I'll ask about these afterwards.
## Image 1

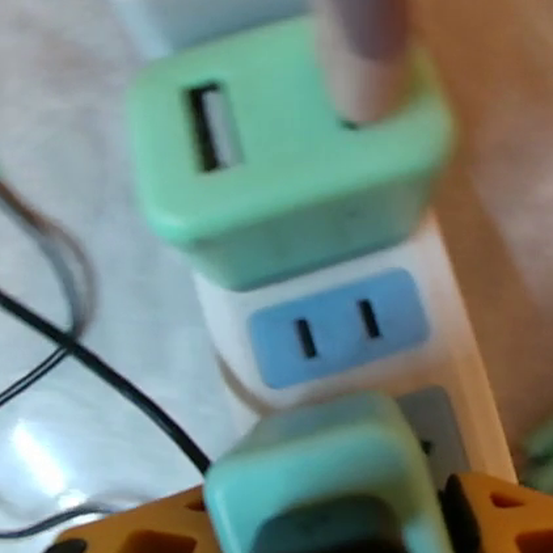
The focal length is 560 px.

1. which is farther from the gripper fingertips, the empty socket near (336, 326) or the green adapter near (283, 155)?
the green adapter
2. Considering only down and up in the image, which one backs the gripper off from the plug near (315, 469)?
down
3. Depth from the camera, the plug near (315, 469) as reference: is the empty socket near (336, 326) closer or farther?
farther
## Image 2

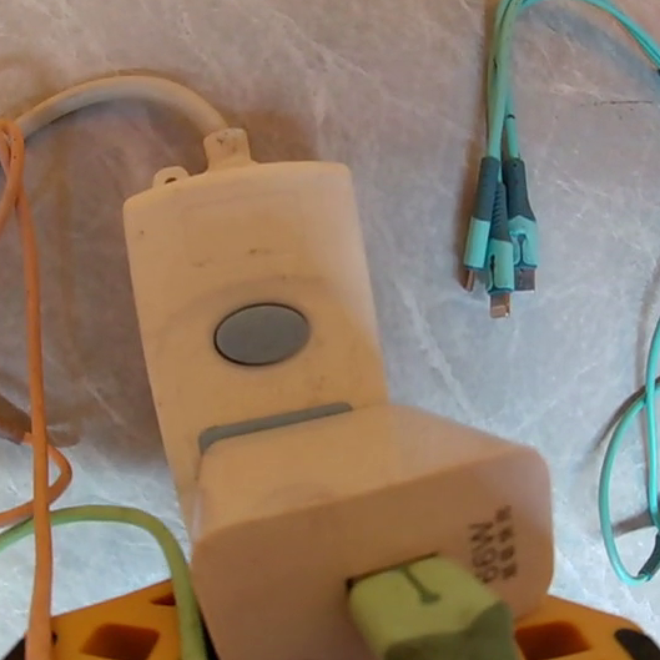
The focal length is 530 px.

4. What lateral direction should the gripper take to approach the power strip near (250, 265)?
left
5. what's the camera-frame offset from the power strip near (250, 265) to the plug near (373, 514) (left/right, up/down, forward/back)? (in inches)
right by 0.8 in, down by 1.4 in and back by 1.8 in
